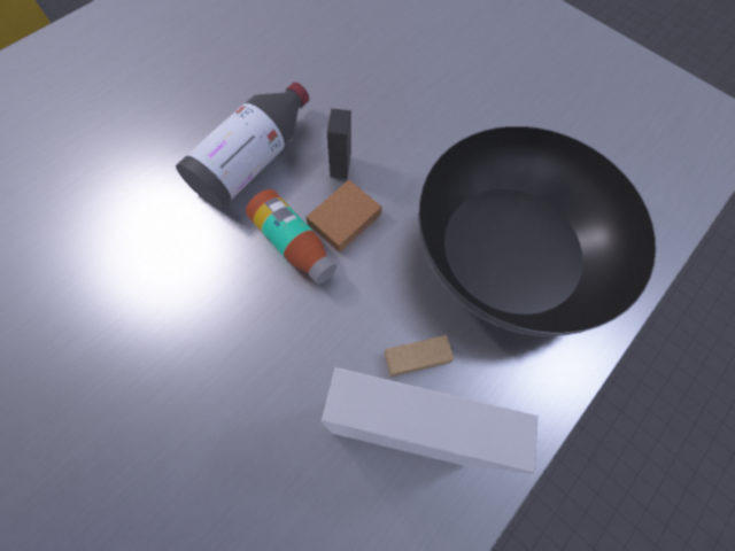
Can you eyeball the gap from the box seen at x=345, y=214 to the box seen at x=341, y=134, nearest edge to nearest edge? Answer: 0.014 m
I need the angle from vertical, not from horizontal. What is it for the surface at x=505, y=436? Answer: 90 deg
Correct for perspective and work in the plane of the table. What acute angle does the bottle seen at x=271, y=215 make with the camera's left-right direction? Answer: 48 deg
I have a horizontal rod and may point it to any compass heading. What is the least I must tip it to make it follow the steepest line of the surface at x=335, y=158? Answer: 90 deg
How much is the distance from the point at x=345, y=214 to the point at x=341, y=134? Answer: 0.089 m
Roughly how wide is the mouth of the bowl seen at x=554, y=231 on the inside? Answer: 0.246 m
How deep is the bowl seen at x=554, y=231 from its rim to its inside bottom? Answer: 0.068 m
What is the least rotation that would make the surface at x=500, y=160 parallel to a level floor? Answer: 54 deg
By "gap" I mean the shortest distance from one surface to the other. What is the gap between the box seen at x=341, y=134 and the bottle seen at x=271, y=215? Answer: 0.073 m
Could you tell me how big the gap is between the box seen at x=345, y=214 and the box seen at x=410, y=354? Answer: 0.129 m
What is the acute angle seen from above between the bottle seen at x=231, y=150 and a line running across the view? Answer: 54 deg
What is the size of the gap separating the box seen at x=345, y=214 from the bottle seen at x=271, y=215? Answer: 0.007 m
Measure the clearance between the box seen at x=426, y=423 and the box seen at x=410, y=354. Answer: 0.032 m
